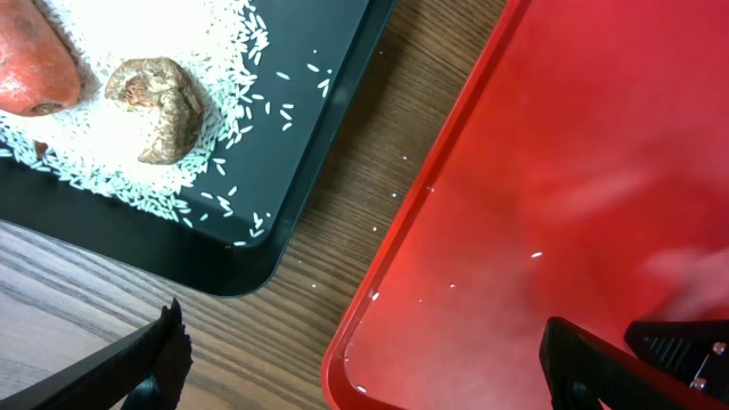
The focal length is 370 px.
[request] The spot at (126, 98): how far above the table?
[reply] Approx. 17 millimetres.
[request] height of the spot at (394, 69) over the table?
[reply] Approx. 0 millimetres.
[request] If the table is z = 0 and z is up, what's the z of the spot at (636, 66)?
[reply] Approx. 0 millimetres.
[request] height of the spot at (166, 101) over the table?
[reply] Approx. 28 millimetres.
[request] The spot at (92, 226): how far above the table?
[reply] Approx. 21 millimetres.
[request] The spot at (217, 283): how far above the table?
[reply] Approx. 35 millimetres.
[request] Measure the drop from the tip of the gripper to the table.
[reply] Approx. 123 millimetres.
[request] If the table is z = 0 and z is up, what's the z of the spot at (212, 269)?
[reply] Approx. 24 millimetres.
